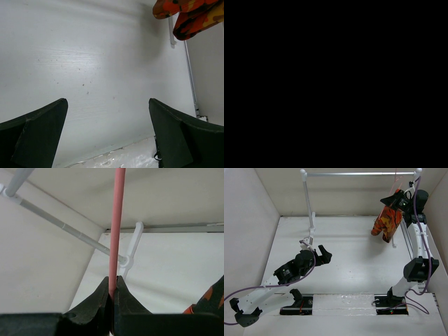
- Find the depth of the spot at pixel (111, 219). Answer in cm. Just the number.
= 88.4
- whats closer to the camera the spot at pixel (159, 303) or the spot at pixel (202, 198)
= spot at pixel (202, 198)
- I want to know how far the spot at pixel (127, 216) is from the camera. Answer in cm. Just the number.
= 77.7
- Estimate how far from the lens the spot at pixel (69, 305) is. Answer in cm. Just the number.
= 99.5
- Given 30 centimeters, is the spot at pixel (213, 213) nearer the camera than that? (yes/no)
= No
